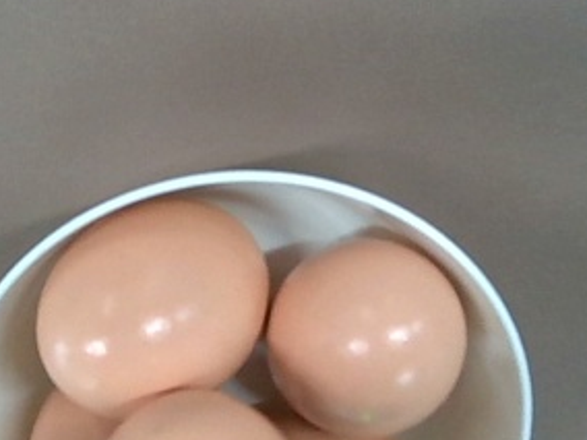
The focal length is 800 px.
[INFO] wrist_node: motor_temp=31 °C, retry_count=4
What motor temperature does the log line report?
31 °C
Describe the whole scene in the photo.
Several smooth, shiny, light brown eggs sit together in a round white bowl. The bowl rests on a plain grey-brown surface and is cut off by the bottom of the photo.
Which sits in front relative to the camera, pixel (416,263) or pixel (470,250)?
pixel (416,263)
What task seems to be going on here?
Possibly picking up or placing eggs
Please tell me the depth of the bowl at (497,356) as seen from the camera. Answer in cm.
~17.8 cm
